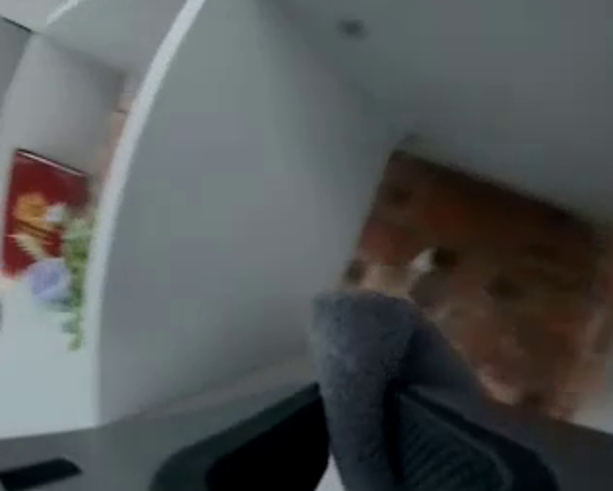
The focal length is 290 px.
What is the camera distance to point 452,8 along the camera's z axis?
0.234 ft

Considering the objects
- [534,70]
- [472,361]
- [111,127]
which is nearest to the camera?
[534,70]

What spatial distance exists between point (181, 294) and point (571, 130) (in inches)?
8.05

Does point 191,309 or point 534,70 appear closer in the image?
point 534,70

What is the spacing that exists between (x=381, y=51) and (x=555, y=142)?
0.339ft

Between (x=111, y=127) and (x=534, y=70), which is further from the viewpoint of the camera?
(x=111, y=127)

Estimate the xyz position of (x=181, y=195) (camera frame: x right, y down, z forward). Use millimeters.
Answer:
(-54, -21, 123)

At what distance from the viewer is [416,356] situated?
0.325 feet

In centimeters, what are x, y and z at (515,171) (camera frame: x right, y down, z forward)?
(15.6, -5.6, 18.1)

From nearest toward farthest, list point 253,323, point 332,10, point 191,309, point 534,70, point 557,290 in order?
point 534,70, point 332,10, point 191,309, point 253,323, point 557,290

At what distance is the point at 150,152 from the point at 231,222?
56 mm

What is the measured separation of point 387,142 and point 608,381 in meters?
0.284

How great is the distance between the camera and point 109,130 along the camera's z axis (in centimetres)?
65.3

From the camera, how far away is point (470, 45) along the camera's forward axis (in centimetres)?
8.5

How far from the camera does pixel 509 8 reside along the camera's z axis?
0.059 meters

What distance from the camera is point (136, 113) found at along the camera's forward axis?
0.101 m

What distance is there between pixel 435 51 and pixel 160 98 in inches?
4.33

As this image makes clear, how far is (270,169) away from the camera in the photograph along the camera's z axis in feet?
0.520

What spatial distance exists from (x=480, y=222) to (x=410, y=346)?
26.6cm

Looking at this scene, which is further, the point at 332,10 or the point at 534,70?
the point at 332,10

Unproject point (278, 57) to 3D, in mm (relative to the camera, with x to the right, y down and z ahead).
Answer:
(-16, -91, 128)

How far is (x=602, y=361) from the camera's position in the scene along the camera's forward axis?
21.7cm

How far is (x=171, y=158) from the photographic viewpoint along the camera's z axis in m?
0.113
